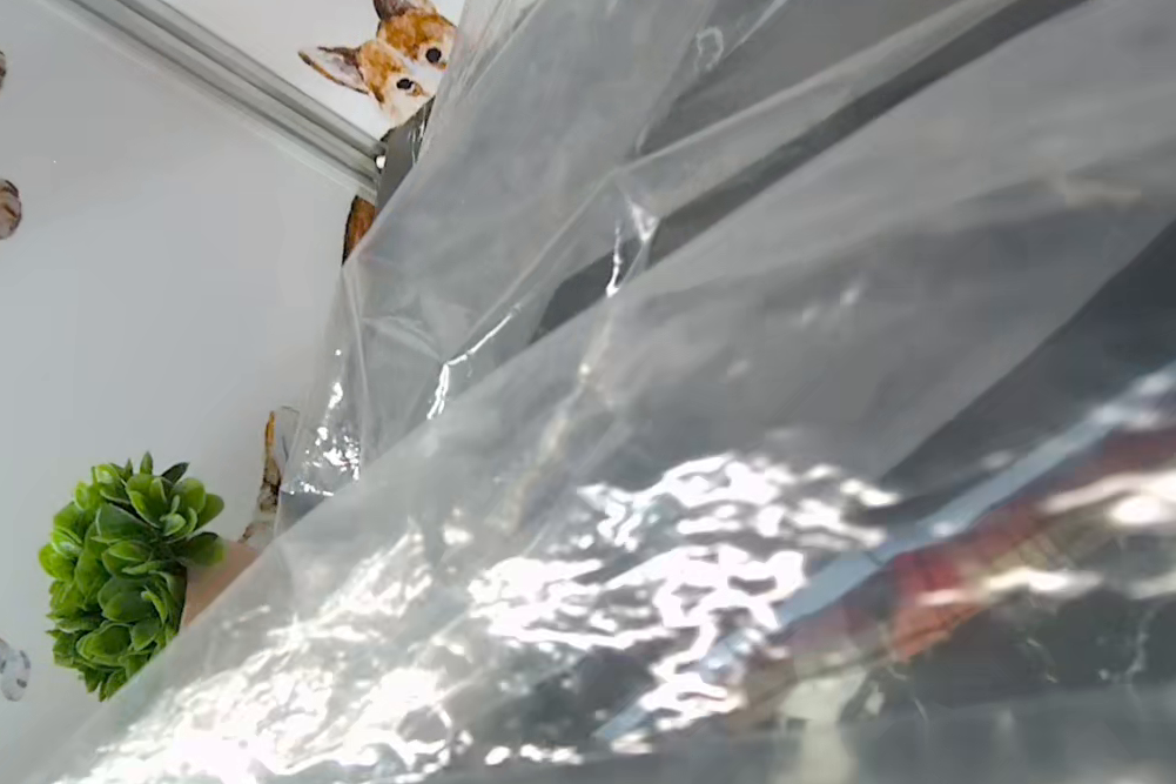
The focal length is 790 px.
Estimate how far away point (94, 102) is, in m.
0.647
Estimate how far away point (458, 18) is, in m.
0.652
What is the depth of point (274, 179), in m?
0.748
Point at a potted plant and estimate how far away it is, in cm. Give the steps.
Position in the image: (125, 551)
Endpoints: (52, 645), (195, 480)
Apparent span = sqrt((195 - 52)^2 + (645 - 480)^2) = 218 px
Physical span: about 12.4 cm
Distance = focal length * physical span / apparent span = 790 * 12.4 / 218 = 44.9 cm
